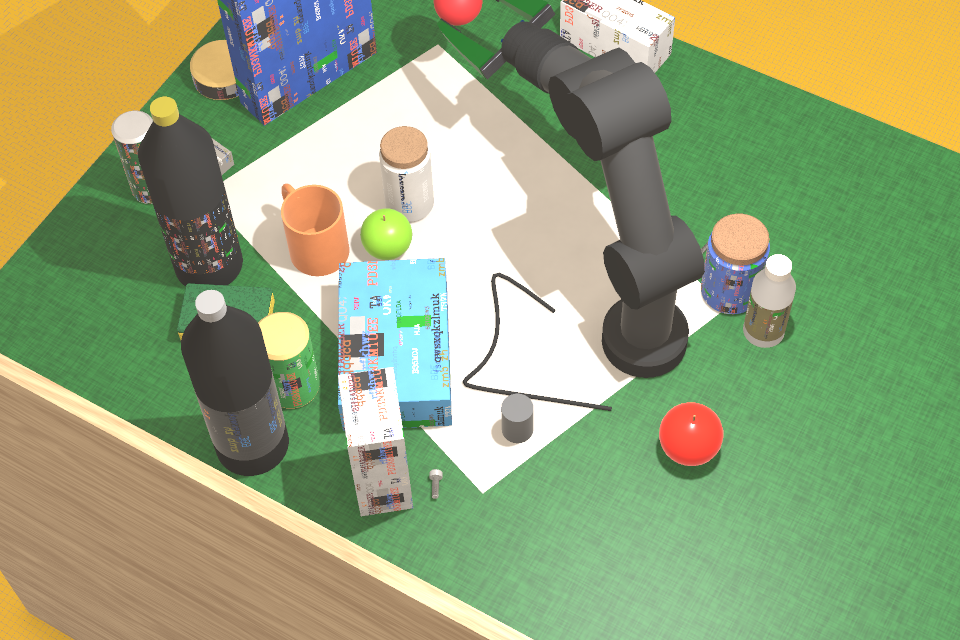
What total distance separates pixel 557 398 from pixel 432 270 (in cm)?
21.9

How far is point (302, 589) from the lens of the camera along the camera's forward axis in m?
1.70

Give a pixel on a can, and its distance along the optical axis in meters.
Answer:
[290,358], 1.876 meters

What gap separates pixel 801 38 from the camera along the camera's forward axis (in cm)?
319.8

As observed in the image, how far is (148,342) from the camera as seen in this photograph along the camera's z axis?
203.0 centimetres

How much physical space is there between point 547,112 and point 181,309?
0.57 meters

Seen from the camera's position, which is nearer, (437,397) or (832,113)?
(437,397)

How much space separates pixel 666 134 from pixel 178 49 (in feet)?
4.48

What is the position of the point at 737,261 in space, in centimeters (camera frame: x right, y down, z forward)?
(30.5, -6.9, 193.3)

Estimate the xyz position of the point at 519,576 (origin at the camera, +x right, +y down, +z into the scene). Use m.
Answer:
(0.045, 0.291, 1.852)

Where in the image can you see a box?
[618, 29]

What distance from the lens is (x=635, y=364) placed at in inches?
77.18

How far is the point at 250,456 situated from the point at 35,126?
1.47m

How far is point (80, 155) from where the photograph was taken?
308.4 centimetres

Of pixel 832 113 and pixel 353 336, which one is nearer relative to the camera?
pixel 353 336

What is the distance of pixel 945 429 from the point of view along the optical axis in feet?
6.36

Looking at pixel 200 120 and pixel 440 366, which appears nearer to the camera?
pixel 440 366

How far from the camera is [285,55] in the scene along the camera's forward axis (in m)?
2.14

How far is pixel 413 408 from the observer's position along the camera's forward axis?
1.92 metres
